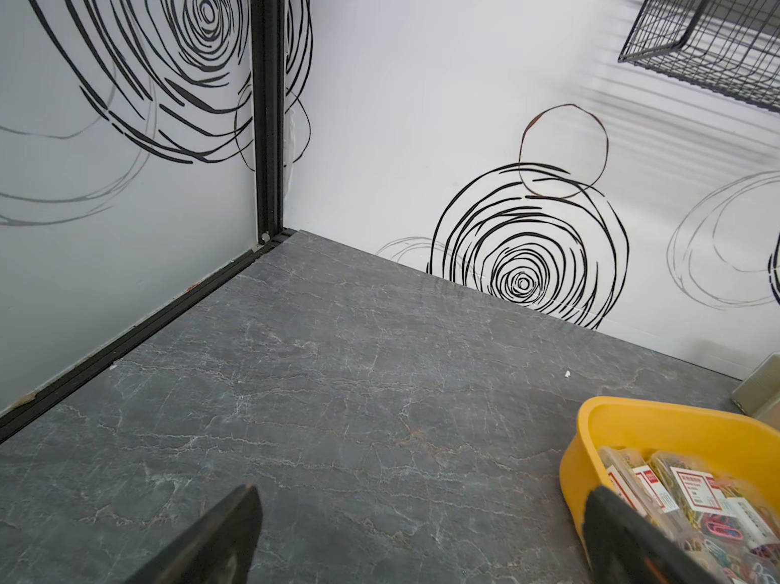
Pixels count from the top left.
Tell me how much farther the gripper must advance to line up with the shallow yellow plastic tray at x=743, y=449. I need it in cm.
17.3
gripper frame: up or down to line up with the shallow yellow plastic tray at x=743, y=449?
down
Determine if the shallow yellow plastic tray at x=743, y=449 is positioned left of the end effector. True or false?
False.
